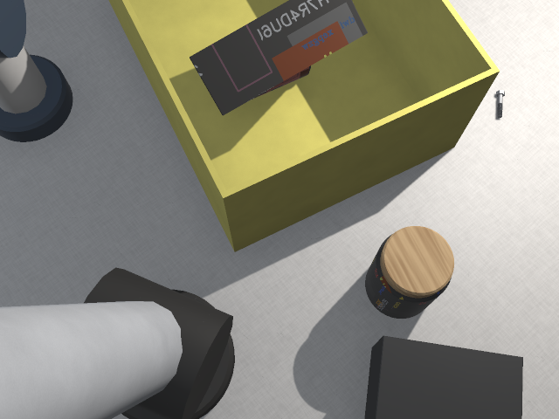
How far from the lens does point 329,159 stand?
2.008 ft

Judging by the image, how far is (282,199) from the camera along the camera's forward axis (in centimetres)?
64.9

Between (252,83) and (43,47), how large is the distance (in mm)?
349

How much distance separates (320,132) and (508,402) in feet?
1.228

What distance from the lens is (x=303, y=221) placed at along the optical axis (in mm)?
744

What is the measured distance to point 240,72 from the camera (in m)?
0.637

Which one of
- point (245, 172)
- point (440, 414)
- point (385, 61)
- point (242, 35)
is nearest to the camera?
point (440, 414)

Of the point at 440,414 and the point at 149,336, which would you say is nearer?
the point at 149,336

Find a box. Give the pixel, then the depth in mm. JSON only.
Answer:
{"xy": [275, 49], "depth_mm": 637}

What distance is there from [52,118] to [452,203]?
1.606 ft

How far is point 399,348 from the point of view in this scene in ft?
2.007

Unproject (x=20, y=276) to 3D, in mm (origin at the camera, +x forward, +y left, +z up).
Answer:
(719, 295, -76)

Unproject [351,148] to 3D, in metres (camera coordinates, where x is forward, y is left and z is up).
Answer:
(0.615, -0.070, 0.059)

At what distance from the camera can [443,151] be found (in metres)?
0.771

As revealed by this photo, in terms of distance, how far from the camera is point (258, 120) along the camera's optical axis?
31.02 inches

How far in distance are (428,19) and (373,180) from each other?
188mm

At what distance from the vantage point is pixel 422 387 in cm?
59.9

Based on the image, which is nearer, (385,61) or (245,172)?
(245,172)
